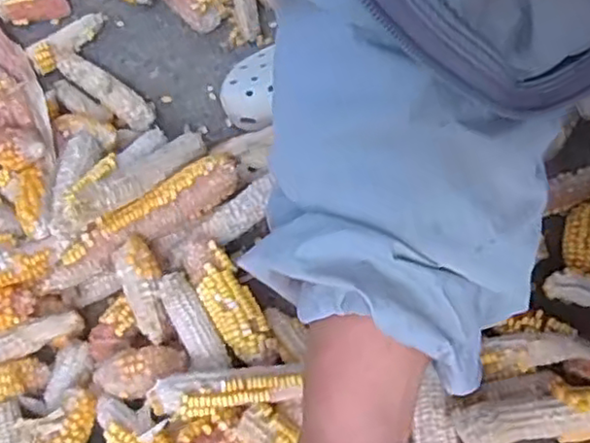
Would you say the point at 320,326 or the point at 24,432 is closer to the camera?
the point at 320,326

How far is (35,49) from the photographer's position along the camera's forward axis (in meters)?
0.768

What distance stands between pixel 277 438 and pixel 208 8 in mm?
499

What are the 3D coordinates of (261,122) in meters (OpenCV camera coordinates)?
(-0.034, -0.102, 0.686)

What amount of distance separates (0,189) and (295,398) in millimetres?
350

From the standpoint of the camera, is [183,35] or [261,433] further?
[183,35]

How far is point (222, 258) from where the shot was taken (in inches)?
22.62

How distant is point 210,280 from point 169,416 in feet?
0.375

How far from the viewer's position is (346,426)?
0.888 ft

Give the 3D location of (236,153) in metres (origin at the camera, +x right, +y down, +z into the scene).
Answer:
(-0.058, -0.068, 0.662)

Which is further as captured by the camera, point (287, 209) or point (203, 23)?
point (203, 23)

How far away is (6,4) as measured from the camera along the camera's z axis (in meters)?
0.818

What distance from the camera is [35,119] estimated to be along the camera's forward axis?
65.7 cm

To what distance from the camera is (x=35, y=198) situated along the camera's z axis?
0.606 metres

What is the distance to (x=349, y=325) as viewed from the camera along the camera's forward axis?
0.887ft

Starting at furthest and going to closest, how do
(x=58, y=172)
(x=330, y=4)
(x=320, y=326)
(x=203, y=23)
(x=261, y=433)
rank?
(x=203, y=23)
(x=58, y=172)
(x=261, y=433)
(x=320, y=326)
(x=330, y=4)

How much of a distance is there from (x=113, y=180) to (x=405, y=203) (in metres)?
0.375

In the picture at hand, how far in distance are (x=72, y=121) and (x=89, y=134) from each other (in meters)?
0.040

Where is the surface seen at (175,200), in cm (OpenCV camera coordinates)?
(-10.9, -1.9, 60.2)

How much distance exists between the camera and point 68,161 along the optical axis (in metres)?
0.629

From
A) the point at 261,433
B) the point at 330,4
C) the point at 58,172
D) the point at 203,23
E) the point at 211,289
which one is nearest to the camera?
the point at 330,4

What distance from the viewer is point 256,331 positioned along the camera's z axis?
0.554 m

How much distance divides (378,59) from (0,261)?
1.438 feet
